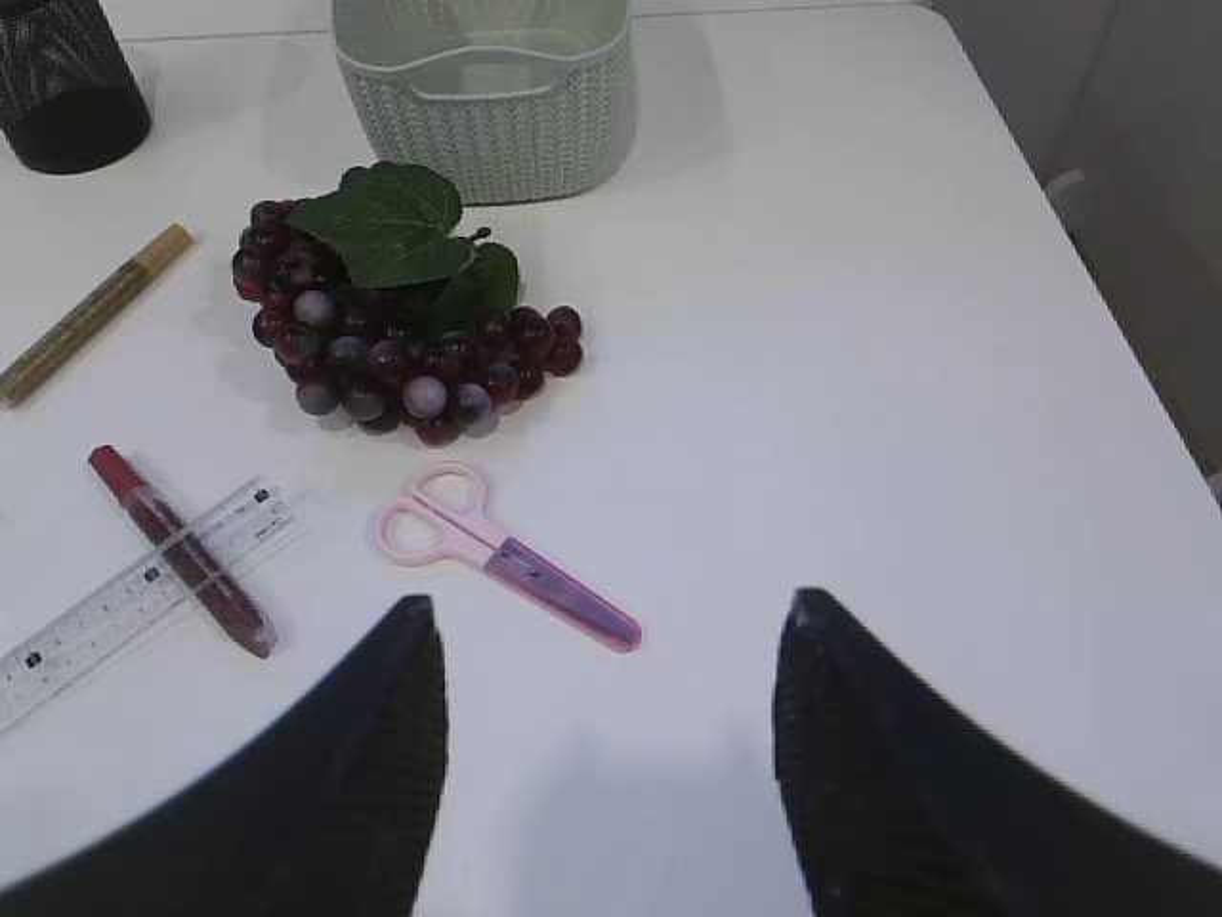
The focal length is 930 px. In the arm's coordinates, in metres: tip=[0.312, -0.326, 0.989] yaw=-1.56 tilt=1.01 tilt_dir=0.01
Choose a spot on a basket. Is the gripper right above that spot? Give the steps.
Basket: at (482, 88)
Going straight down, the gripper lands at: (596, 879)
Gap right in the image ≈ -0.052 m
Gap up in the image ≈ 0.342 m
Image right, in the arm's axes = (cos(yaw), sin(yaw)) = (cos(-1.56), sin(-1.56)) = (0.011, -1.000)
Image up, in the arm's axes = (-sin(yaw), cos(yaw)) = (1.000, 0.011)
Move = gap right × image right + gap up × image up = -0.052 × (0.011, -1.000) + 0.342 × (1.000, 0.011) = (0.341, 0.056) m
New position = tip + move = (0.312, -0.326) + (0.341, 0.056) = (0.653, -0.270) m
Length of the move = √(0.341² + 0.056²) = 0.346 m
Lined up (within 0.02 m)? 0.346 ≥ 0.02, so no
